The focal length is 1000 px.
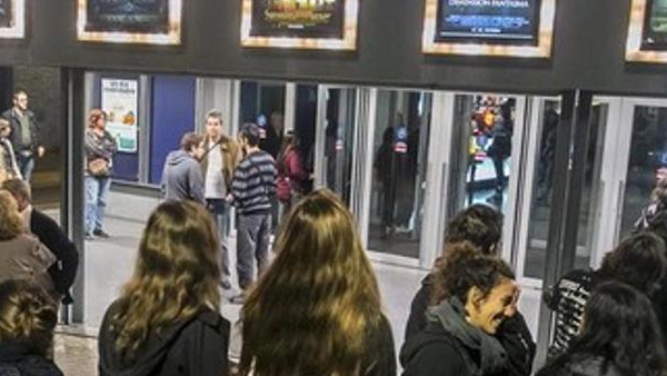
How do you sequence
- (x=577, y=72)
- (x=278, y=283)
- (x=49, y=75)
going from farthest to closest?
(x=49, y=75)
(x=577, y=72)
(x=278, y=283)

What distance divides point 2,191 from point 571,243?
4.05 metres

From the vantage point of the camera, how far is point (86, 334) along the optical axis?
8868 millimetres

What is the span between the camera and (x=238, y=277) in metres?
10.8

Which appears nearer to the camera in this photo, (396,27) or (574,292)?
(574,292)

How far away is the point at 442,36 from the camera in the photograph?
7562mm

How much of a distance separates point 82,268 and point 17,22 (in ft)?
7.77

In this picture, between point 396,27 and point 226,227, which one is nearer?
point 396,27

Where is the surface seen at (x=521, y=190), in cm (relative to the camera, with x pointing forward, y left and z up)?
(1153, -207, -4)

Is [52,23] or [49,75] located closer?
[52,23]

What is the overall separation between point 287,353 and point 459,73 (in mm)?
4676

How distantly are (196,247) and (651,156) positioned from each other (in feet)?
28.2

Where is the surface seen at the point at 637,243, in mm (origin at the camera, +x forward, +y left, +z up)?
(4878, -1403, -263)

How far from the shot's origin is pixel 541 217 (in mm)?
12631

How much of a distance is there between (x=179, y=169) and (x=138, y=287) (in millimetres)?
7171

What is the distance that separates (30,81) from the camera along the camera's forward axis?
2236 centimetres

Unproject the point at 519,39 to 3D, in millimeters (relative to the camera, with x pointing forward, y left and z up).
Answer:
(7389, -1297, 1039)

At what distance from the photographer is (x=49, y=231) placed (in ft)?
20.9

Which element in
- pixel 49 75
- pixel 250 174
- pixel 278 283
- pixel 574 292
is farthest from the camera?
pixel 49 75

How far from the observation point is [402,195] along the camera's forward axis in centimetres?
1250

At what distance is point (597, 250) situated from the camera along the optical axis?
11.6 m

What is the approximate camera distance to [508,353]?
4.07 meters

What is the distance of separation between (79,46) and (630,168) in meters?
6.08
